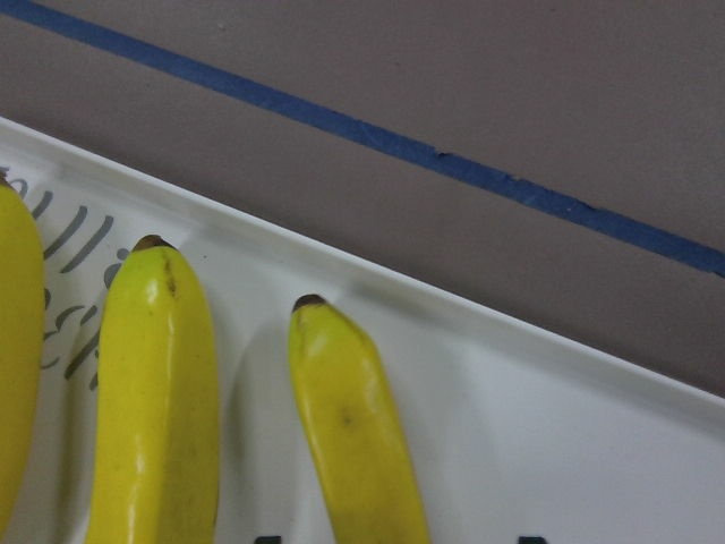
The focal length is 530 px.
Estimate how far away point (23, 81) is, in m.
0.227
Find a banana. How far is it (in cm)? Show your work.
Location: (343, 396)
Opposite edges: (307, 436), (396, 410)
Apparent span = √((396 - 307)² + (436 - 410)²) = 93 px
Physical span ≈ 3.0 cm
Depth = focal length · physical span / apparent span = 530 · 3.0 / 93 = 17.1 cm
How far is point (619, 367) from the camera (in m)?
0.188
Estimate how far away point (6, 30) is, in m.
0.232
